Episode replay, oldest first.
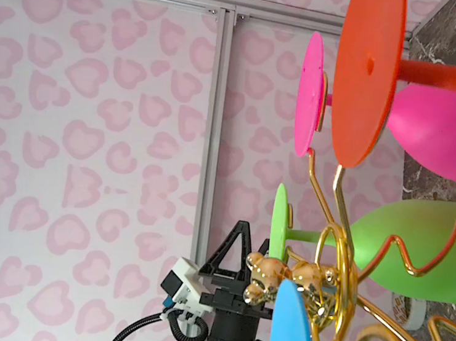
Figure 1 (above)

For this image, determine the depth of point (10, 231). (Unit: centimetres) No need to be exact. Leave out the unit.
84
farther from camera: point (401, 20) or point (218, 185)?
point (218, 185)
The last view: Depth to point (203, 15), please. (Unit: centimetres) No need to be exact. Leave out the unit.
89
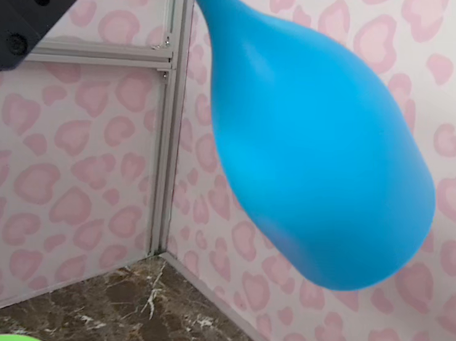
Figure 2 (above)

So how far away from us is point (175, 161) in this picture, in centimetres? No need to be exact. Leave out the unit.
91
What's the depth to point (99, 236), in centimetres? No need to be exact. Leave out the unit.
91
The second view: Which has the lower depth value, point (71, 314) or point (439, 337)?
point (439, 337)
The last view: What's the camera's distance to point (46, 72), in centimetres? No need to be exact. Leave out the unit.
73
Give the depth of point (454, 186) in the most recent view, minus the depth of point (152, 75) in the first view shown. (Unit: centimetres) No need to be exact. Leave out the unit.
-40
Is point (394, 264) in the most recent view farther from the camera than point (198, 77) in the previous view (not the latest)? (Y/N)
N
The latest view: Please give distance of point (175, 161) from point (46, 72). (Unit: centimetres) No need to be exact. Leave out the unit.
28
